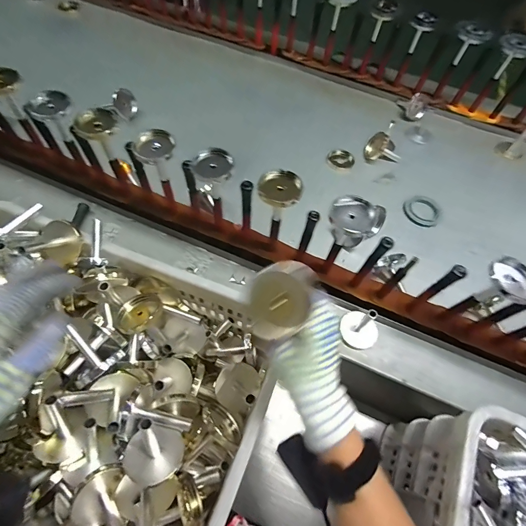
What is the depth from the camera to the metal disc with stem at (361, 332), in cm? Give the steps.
Edges: (358, 310), (358, 350)
Actual size parallel to the image plane ~ 6.4 cm
Apparent size = 350 - 310 = 40 px
Focal length ~ 320 px
Depth = focal length * actual size / apparent size = 320 * 6.4 / 40 = 51.2 cm
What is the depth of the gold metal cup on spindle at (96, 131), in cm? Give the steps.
Edges: (107, 109), (107, 159)
Actual size parallel to the image plane ~ 8.4 cm
Apparent size = 159 - 109 = 50 px
Depth = focal length * actual size / apparent size = 320 * 8.4 / 50 = 53.8 cm
